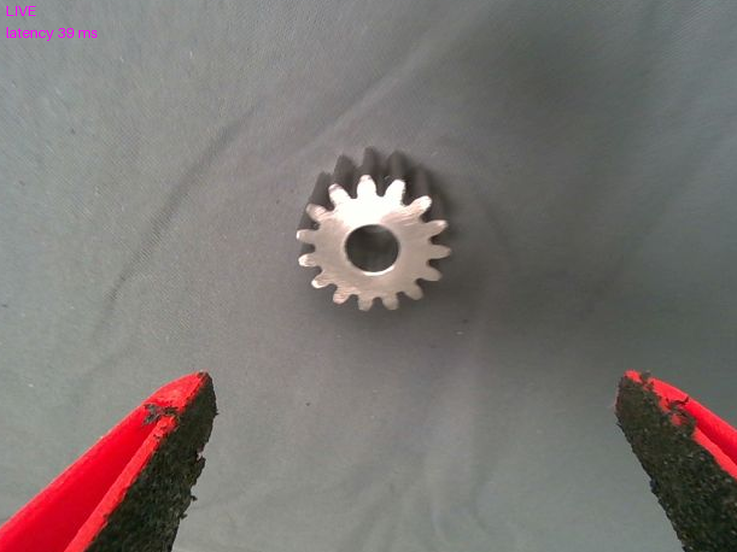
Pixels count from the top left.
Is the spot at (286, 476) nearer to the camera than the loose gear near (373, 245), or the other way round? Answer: The loose gear near (373, 245)
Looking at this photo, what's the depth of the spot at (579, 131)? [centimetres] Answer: 13.2 cm
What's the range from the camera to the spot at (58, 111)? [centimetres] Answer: 13.5 cm
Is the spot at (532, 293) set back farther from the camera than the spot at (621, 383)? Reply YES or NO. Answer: YES
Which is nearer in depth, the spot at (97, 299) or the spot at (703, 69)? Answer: The spot at (703, 69)
